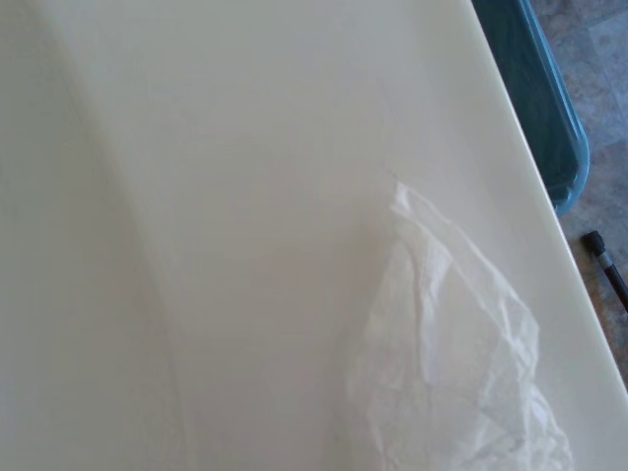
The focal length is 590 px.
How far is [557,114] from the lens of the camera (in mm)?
621

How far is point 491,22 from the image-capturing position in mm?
660

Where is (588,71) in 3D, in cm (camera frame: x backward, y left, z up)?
(-100.1, -46.3, 27.6)

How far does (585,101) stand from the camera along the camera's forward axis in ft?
3.283

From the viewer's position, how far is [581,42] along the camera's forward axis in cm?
99.8

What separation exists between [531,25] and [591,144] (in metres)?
0.466

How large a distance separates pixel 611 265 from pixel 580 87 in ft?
0.991

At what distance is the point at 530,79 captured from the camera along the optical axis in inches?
25.06

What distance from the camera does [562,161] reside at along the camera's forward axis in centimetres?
63.1

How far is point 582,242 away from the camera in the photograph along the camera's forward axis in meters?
1.002

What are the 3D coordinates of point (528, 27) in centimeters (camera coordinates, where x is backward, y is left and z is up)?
(-61.3, -22.1, 21.4)

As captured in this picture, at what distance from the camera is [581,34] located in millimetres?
998

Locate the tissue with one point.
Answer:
(447, 364)
